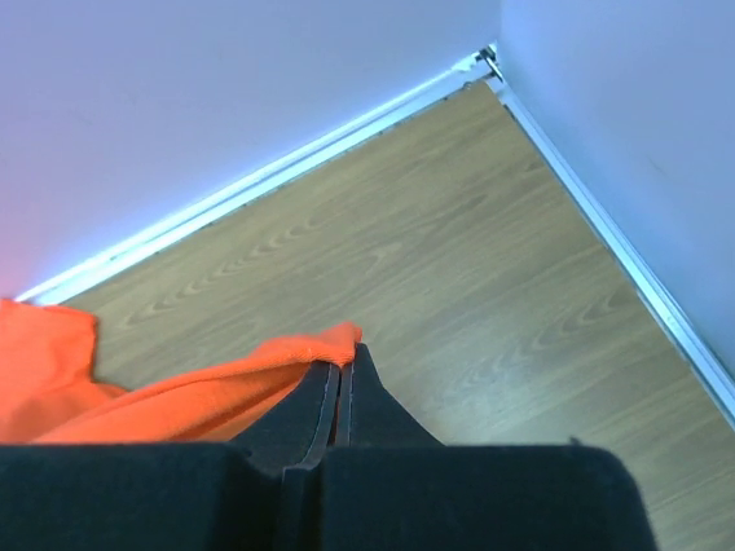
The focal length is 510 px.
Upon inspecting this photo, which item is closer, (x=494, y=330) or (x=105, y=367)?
(x=494, y=330)

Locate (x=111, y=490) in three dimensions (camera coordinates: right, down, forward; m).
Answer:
(-0.016, 0.014, 0.032)

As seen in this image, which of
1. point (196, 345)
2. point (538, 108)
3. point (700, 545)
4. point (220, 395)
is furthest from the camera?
point (538, 108)

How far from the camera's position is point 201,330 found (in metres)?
0.564

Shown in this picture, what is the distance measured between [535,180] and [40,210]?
52.1cm

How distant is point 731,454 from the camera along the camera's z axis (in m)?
0.438

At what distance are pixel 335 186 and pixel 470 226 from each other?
16.2 centimetres

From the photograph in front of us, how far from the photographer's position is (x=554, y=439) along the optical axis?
1.531ft

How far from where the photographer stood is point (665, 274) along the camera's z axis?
1.704 feet

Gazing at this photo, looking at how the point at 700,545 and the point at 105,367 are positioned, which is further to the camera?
the point at 105,367

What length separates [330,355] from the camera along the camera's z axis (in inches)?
5.23

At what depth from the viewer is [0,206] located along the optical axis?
493 mm

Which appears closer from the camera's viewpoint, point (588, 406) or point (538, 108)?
point (588, 406)

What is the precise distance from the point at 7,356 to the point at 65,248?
0.485 feet

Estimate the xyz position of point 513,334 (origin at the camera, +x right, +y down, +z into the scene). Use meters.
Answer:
(0.145, 0.059, 0.504)

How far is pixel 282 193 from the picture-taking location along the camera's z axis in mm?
602

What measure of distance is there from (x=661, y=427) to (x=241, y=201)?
500 mm

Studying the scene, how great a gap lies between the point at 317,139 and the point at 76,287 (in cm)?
34.4

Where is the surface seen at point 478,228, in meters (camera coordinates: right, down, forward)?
(0.118, -0.050, 0.545)

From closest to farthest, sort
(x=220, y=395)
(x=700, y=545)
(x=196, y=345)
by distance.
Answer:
(x=220, y=395)
(x=700, y=545)
(x=196, y=345)

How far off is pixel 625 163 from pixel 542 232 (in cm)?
10.0

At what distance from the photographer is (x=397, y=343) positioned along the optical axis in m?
0.521

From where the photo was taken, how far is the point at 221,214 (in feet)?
1.990
